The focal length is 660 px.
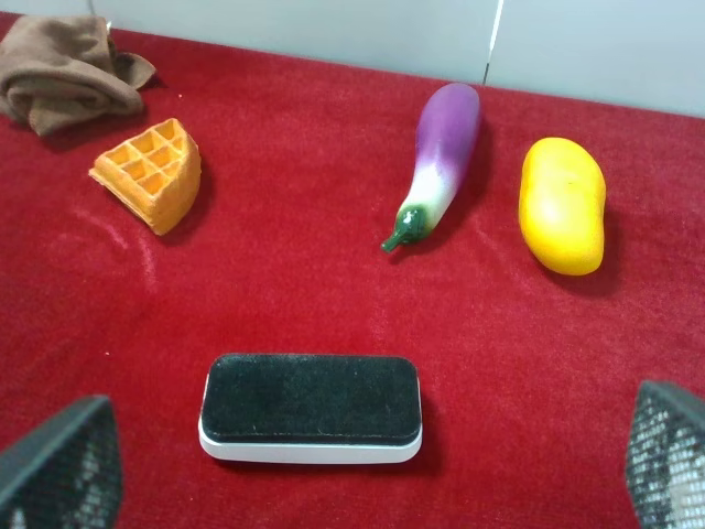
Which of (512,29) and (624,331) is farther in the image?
(512,29)

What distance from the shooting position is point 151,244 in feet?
1.626

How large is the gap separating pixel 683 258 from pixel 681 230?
0.096 ft

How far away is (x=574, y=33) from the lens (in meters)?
0.615

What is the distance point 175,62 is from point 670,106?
480 millimetres

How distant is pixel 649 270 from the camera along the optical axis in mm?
497

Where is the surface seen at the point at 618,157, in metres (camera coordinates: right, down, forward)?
(0.232, -0.097, 0.579)

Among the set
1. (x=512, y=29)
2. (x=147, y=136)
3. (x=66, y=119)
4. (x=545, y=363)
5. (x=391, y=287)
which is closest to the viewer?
(x=545, y=363)

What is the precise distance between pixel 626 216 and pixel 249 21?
1.317 ft

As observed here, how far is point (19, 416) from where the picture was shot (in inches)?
15.90

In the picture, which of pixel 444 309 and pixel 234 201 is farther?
pixel 234 201

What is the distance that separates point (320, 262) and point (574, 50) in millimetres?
334

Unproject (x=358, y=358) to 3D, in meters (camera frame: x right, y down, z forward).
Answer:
(0.005, 0.054, 0.399)

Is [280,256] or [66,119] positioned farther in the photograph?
[66,119]

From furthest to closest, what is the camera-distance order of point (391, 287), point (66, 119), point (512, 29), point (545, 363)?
point (512, 29)
point (66, 119)
point (391, 287)
point (545, 363)

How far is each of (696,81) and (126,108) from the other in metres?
0.521

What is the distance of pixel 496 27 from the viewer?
0.623 m

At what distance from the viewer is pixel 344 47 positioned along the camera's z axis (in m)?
0.665

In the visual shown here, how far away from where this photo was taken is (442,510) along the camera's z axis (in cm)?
37.5

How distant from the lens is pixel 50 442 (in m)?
0.094

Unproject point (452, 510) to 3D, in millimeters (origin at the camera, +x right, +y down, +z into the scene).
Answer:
(57, 136, 375)

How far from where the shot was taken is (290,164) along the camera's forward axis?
1.836ft

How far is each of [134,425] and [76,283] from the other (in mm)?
125
